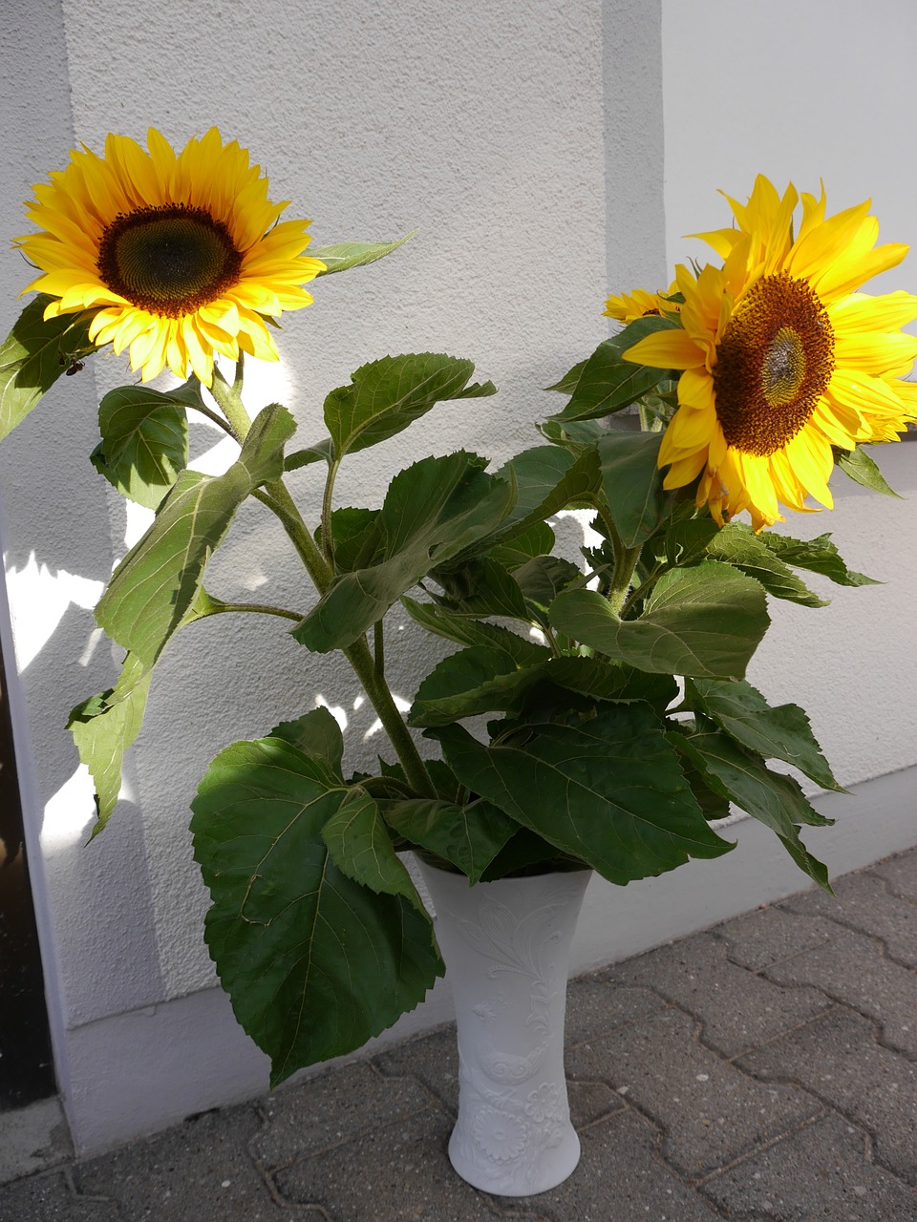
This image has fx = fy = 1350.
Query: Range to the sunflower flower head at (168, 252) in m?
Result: 0.895
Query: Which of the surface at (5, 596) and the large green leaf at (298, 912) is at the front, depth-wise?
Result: large green leaf at (298, 912)
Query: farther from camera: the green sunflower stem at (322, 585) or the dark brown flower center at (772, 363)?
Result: green sunflower stem
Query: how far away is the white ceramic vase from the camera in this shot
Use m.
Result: 1.128
